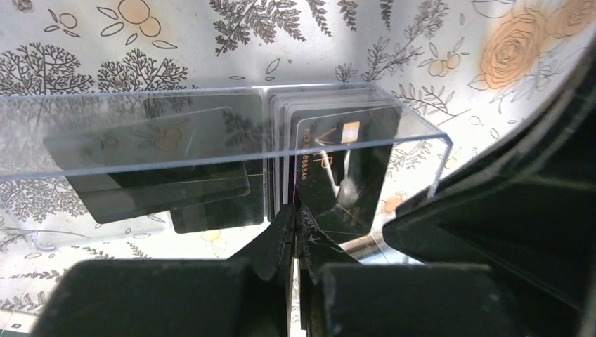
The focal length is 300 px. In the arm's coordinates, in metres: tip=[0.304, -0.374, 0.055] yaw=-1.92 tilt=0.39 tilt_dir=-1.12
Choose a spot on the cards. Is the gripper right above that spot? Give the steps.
Cards: pixel (337, 168)
Where the gripper would land: (286, 190)
Gap right in the image ~ 0.024 m
Gap up in the image ~ 0.015 m
Image right, in the arm's axes = (cos(yaw), sin(yaw)) = (cos(-1.92), sin(-1.92)) = (-0.342, -0.940)
Image up, in the arm's axes = (-sin(yaw), cos(yaw)) = (0.940, -0.342)
Move = gap right * image right + gap up * image up = 0.024 * (-0.342, -0.940) + 0.015 * (0.940, -0.342) = (0.006, -0.028) m
Target = tip + move = (0.304, -0.374) + (0.006, -0.028) = (0.310, -0.402) m
Distance to move = sqrt(0.006**2 + (-0.028)**2) = 0.029 m
Lined up (within 0.02 m)? 0.029 >= 0.02, so no
